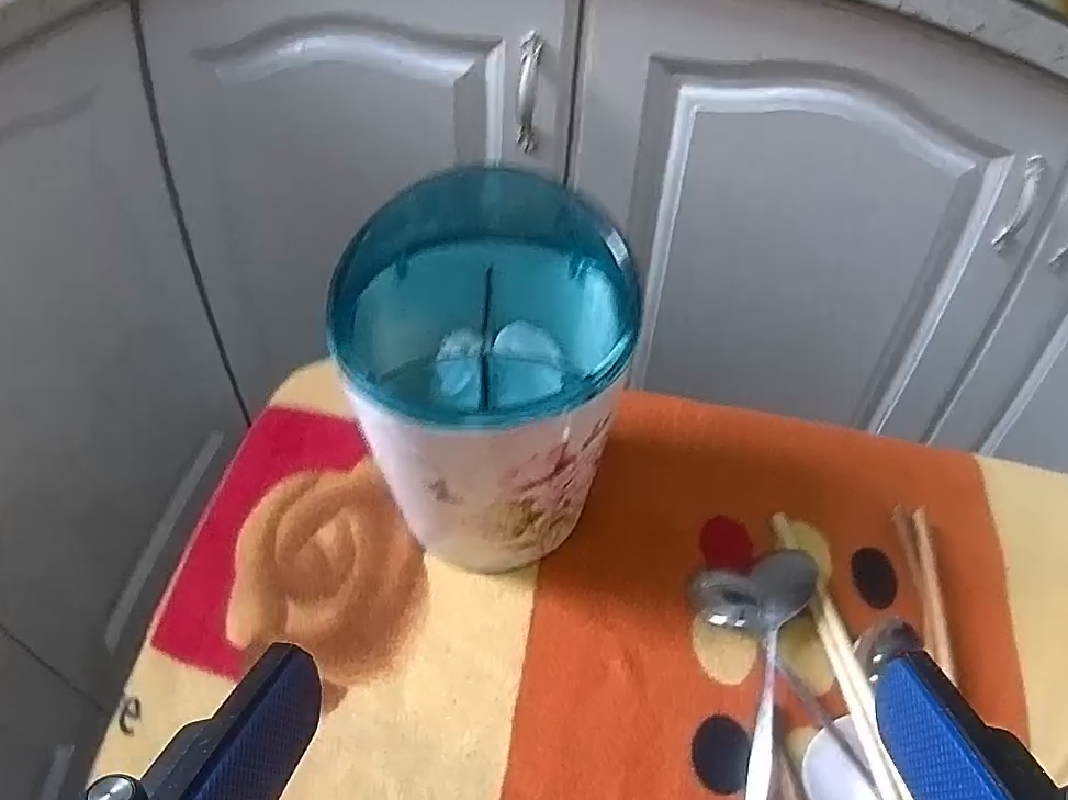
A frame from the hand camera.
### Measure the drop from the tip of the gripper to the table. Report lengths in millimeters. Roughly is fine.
152 mm

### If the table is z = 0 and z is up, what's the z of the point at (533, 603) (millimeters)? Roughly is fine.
0 mm

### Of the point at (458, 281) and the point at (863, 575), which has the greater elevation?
the point at (458, 281)

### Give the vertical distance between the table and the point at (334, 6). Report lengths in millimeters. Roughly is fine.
160 mm

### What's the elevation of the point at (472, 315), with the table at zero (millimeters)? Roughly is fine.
87 mm

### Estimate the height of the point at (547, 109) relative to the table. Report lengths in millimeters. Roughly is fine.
67 mm

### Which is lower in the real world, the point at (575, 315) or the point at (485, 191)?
the point at (575, 315)

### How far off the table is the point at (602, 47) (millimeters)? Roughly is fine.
128 mm

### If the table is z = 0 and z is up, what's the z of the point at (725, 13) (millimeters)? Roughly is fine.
175 mm

